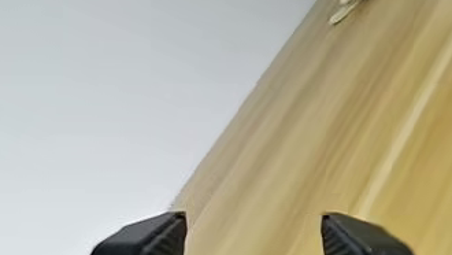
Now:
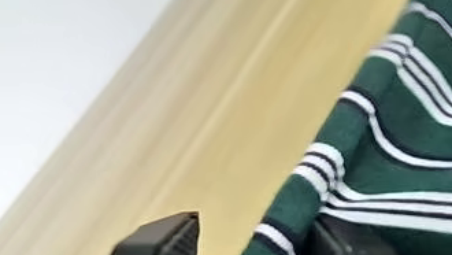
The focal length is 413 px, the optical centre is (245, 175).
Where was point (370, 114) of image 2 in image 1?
moved
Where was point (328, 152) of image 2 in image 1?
moved
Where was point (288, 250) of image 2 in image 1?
moved
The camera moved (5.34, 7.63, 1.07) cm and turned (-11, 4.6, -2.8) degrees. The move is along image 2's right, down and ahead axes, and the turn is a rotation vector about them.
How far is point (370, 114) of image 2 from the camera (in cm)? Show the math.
In image 1: it moved, so can't triangulate
Estimated depth ≈ 10.9 cm
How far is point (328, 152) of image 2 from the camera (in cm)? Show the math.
In image 1: it moved, so can't triangulate
Estimated depth ≈ 10.2 cm
